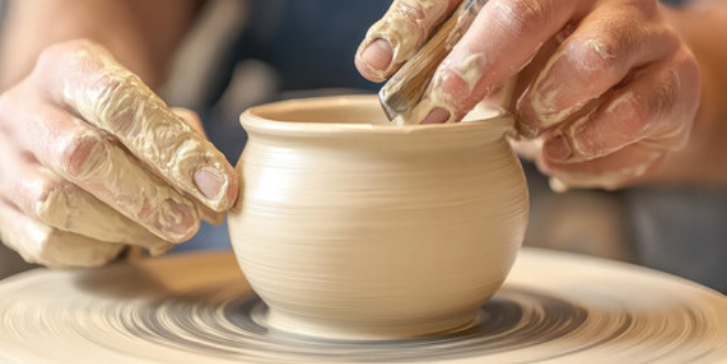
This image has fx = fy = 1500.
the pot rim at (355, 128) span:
100 millimeters
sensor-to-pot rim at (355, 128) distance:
527 millimeters
